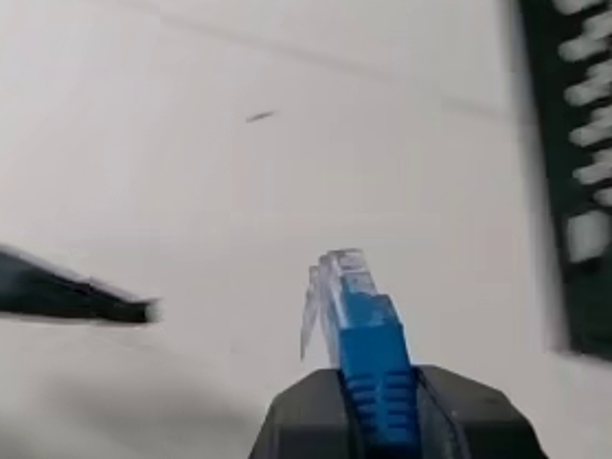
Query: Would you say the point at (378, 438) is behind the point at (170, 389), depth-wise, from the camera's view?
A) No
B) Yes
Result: A
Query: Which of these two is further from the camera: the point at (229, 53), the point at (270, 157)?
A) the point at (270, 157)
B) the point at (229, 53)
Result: B
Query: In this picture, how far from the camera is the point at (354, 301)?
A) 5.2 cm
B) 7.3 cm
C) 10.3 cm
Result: C
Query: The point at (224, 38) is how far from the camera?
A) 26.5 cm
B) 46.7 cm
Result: B
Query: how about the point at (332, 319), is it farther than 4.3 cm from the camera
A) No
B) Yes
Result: B
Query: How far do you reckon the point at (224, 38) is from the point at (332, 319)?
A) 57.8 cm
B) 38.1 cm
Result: B
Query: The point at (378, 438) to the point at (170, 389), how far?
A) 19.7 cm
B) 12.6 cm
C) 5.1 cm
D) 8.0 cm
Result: A
